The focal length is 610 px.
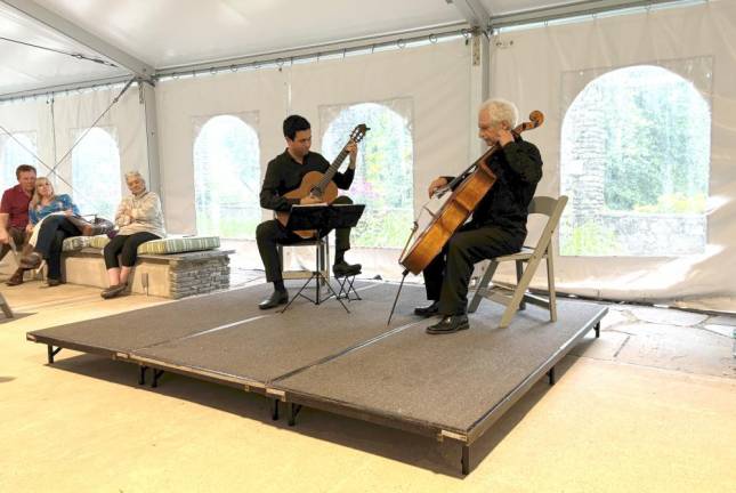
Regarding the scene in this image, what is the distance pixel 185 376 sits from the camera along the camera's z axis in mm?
2996

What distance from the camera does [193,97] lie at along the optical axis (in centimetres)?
688

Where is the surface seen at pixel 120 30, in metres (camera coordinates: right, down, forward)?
(-2.50, -2.19, 6.19)

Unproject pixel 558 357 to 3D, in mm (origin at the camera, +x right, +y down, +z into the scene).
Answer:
(879, 513, 2822)

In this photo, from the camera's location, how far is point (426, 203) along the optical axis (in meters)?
5.48

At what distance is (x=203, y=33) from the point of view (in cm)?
608

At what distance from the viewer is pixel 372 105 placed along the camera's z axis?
5.79 meters

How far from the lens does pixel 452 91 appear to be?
5.34 meters

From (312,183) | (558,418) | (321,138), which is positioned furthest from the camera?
(321,138)

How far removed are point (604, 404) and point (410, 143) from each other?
343cm

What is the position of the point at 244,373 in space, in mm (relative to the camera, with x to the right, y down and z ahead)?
(-517, 534, 2566)

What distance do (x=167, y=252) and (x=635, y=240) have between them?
3815 millimetres

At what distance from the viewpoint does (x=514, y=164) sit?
10.0 ft

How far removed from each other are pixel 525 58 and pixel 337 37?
5.89 ft

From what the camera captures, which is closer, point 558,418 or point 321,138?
point 558,418

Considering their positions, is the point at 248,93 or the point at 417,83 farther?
the point at 248,93

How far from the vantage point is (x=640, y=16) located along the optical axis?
452 cm

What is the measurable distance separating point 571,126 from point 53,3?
4881 millimetres

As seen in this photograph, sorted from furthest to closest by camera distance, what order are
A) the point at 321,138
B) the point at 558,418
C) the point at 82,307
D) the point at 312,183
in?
the point at 321,138, the point at 82,307, the point at 312,183, the point at 558,418

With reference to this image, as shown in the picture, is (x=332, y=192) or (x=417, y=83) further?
(x=417, y=83)

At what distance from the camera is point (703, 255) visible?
4.48m

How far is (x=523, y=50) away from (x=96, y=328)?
149 inches

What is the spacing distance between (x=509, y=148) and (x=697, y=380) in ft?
4.70
